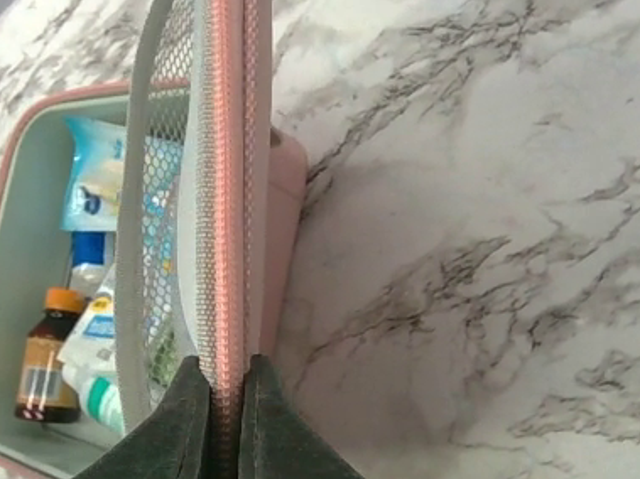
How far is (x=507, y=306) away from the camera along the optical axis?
351 mm

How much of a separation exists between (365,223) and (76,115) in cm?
23.7

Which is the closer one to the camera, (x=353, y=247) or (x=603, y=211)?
(x=603, y=211)

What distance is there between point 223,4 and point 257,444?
0.277ft

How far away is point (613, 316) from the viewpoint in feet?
1.064

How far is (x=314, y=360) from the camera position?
401 millimetres

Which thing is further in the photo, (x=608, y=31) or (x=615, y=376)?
(x=608, y=31)

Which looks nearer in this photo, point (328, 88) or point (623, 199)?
point (623, 199)

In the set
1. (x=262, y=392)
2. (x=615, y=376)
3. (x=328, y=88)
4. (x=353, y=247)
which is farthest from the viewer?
(x=328, y=88)

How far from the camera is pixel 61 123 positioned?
1.635 ft

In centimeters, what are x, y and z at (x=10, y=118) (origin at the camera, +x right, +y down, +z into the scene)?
(-31.2, -12.2, 65.3)

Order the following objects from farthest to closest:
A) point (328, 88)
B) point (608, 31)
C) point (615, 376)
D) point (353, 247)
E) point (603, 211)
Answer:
1. point (328, 88)
2. point (353, 247)
3. point (608, 31)
4. point (603, 211)
5. point (615, 376)

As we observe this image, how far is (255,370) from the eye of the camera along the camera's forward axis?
0.427ft

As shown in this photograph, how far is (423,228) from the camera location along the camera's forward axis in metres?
0.387

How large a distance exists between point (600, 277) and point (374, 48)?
20.4 cm

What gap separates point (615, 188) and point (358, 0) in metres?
0.213

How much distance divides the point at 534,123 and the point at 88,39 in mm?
429

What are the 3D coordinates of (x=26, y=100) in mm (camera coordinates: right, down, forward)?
(-292, -139, 646)

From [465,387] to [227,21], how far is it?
269mm

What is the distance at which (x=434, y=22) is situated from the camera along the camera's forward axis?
0.420 m

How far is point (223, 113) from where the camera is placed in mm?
127

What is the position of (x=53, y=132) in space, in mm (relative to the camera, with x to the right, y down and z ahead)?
(-204, -82, 498)

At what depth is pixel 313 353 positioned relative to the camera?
0.403 m
